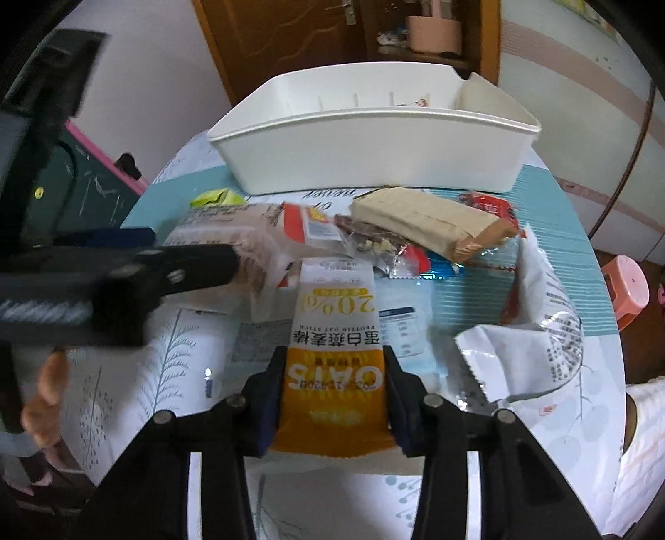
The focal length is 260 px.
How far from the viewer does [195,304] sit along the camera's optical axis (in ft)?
0.49

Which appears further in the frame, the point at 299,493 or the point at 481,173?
the point at 481,173

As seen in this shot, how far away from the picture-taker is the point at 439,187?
219 millimetres

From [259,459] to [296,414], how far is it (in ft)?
0.18

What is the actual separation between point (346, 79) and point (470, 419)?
440 millimetres

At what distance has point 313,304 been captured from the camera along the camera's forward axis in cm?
12.6

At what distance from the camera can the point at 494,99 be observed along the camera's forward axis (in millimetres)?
194

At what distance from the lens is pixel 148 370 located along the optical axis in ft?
0.57

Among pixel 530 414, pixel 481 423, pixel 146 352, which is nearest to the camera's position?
pixel 481 423

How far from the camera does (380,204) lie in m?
0.19

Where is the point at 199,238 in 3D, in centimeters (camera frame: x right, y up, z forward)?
(-8.8, 3.1, 14.8)

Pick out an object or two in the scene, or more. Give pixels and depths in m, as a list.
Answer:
- worktop [175, 366]: 0.172 m

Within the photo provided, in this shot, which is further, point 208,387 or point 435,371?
point 208,387

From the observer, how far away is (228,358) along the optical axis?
13.9 centimetres

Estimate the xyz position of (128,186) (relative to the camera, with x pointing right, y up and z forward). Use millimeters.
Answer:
(-576, 279, 499)

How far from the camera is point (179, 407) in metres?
0.15

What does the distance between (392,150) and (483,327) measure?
0.16m

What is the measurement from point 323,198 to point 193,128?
1.25 meters
